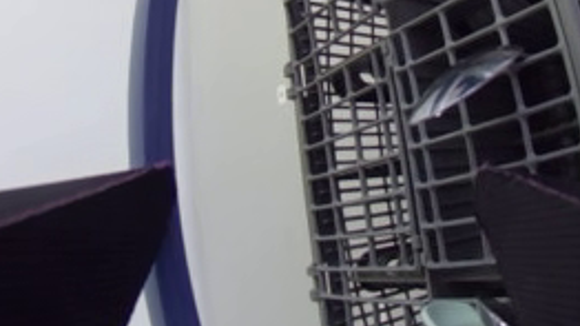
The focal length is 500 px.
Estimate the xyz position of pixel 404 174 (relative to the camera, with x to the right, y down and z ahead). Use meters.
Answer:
(0.041, 0.005, 0.180)

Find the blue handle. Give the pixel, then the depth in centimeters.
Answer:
[160, 94], 12.8 centimeters

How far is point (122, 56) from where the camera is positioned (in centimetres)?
70.8

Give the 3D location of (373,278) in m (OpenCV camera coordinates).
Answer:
(0.033, 0.049, 0.204)

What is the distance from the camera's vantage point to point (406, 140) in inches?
7.03

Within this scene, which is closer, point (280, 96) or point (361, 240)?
point (361, 240)

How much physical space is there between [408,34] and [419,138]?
1.51 inches

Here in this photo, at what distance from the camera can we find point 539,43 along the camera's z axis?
0.460 feet

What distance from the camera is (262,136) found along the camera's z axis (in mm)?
533

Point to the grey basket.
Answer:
(527,74)

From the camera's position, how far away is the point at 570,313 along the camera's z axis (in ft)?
0.24

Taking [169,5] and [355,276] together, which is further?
[355,276]

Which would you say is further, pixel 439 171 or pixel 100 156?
pixel 100 156

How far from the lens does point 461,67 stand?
155 mm

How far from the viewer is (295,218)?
0.48m

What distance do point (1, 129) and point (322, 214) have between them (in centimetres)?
55.2

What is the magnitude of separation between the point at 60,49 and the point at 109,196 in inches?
26.20

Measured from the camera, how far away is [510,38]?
5.64 inches

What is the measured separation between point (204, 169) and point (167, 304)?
1.860 ft
